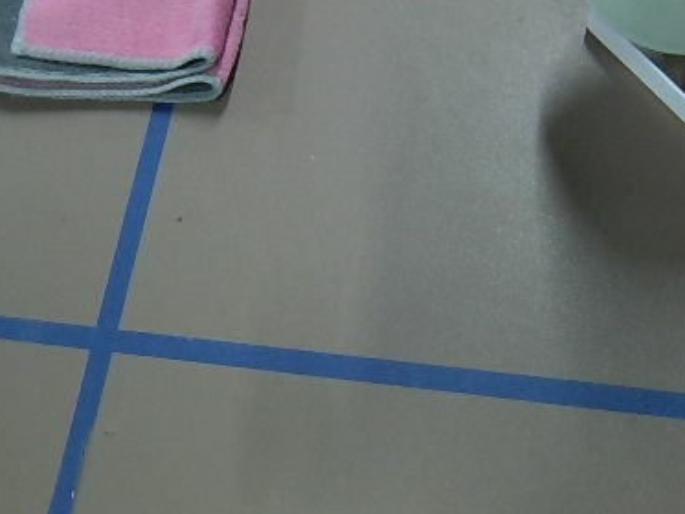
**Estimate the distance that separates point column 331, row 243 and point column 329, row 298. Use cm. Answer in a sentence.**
I'd say 2.4 cm.

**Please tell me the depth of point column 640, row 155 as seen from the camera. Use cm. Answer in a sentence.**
I'd estimate 35.0 cm.

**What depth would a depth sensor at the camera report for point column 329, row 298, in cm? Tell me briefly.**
Estimated at 35.0 cm.

